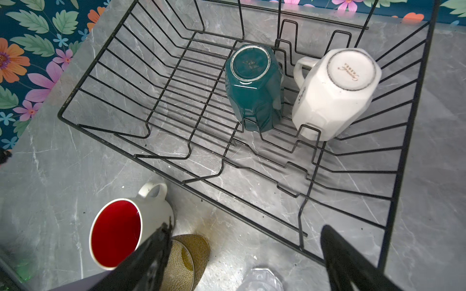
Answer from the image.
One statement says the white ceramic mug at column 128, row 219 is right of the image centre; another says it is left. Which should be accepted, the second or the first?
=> the second
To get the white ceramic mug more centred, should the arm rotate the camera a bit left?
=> yes
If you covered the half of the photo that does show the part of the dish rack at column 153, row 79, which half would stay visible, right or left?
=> right
